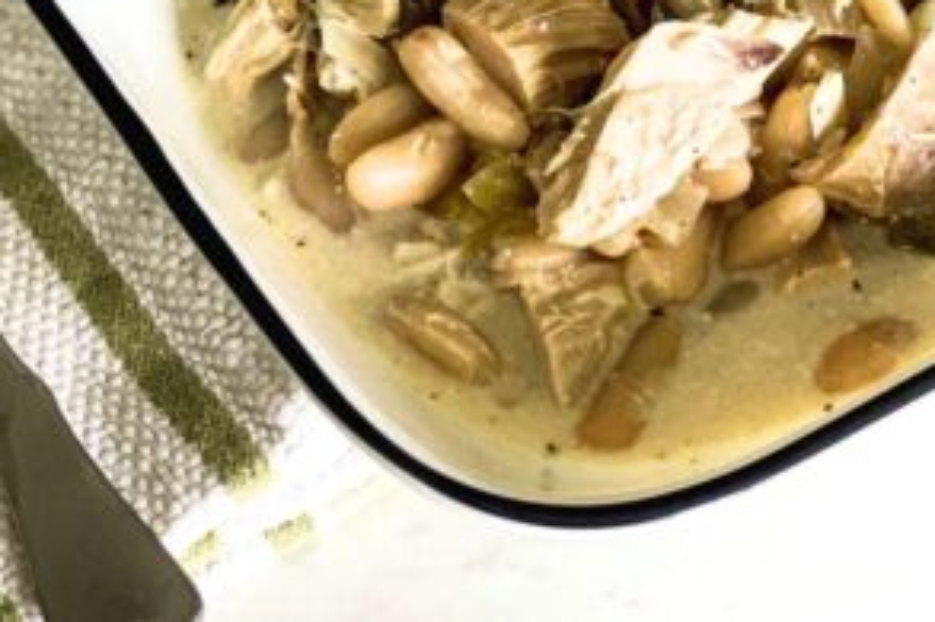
Q1. In this picture, how far from the camera is the white bean seen at (461, 87)?
A. 67.3 cm B. 40.8 cm
A1. B.

Q2. The chunk of chicken seen at (658, 122) — depth?
A. 9.8 cm B. 15.6 cm C. 39.8 cm D. 24.9 cm
A2. C.

Q3. What would a ruler say the chunk of chicken seen at (658, 122) is, lengthwise?
A. 6.6 cm B. 1.2 cm C. 3.8 cm D. 2.2 cm
A3. C.

Q4. What is the length of the white bean seen at (461, 87) at its widest or tallest, whichever is longer? Use cm.
A4. 1.8 cm

